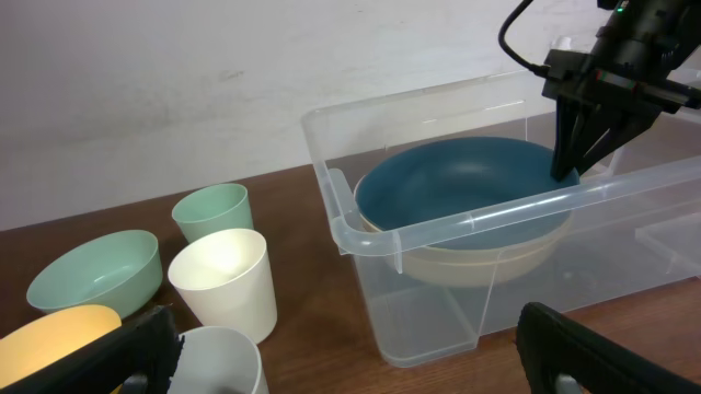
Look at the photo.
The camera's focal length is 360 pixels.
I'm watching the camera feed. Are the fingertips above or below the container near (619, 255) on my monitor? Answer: below
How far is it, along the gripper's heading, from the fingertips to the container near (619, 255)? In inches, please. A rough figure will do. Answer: 6 inches
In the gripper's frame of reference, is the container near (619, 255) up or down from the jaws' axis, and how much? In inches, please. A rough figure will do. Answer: 3 inches down
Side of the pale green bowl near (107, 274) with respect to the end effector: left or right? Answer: left
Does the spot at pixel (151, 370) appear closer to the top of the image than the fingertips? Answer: no
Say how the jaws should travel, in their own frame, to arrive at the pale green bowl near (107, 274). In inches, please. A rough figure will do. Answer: 11 inches to the left; 8 inches down; 10 inches forward
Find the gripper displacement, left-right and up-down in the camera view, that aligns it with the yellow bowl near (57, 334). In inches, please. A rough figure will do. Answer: 10 inches to the left; 7 inches down
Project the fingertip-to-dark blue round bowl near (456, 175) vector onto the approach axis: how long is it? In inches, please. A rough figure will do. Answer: 13 inches
